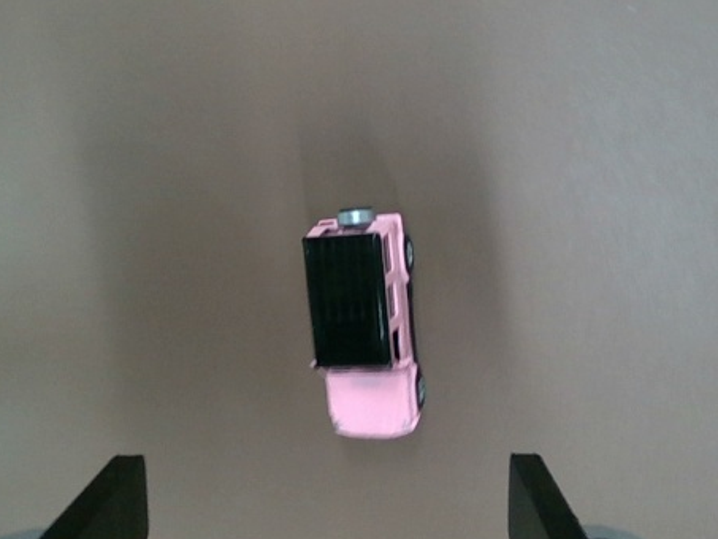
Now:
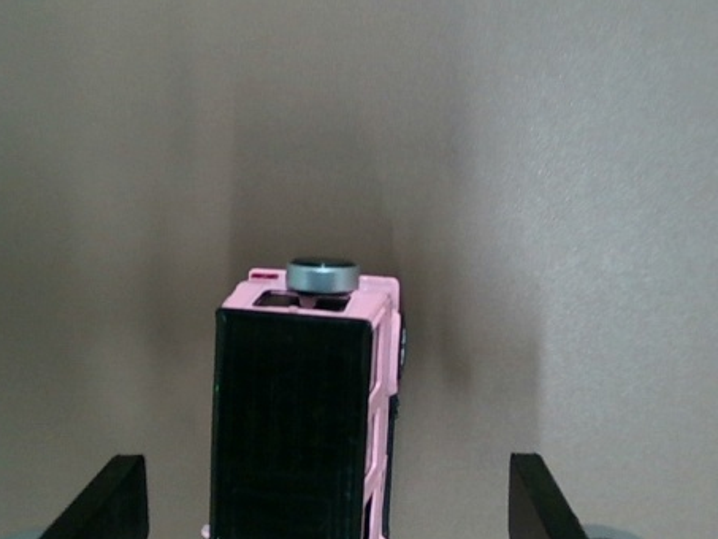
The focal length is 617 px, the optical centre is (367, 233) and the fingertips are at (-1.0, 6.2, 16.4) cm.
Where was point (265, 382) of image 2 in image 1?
[331, 269]
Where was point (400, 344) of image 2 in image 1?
[406, 250]
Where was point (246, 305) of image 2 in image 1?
[316, 235]
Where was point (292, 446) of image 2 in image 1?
[349, 299]
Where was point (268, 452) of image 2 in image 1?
[338, 303]
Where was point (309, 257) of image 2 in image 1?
[348, 207]
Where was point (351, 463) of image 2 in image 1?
[380, 307]
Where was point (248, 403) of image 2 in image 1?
[324, 280]
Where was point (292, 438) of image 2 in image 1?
[348, 295]
